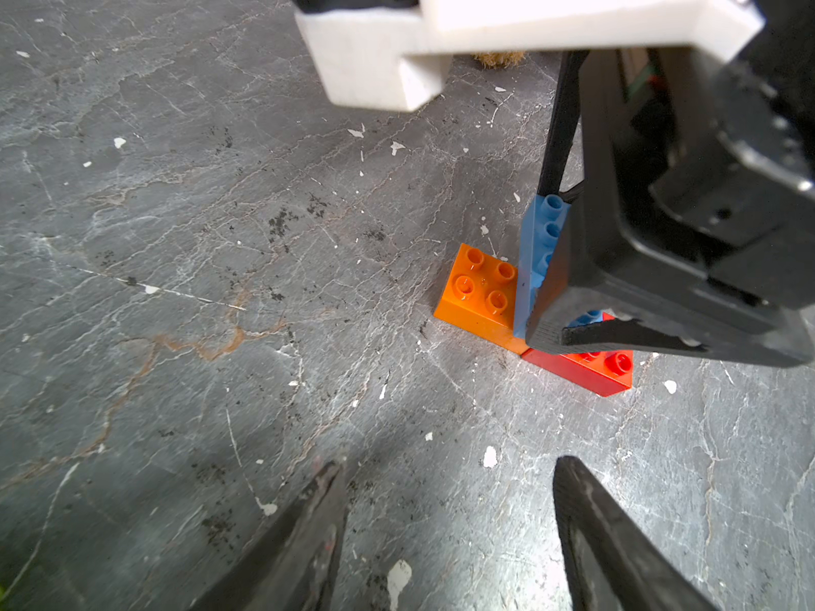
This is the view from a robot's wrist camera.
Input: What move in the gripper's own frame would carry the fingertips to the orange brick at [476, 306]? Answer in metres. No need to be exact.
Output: About 0.01 m right, 0.01 m up and 0.07 m forward.
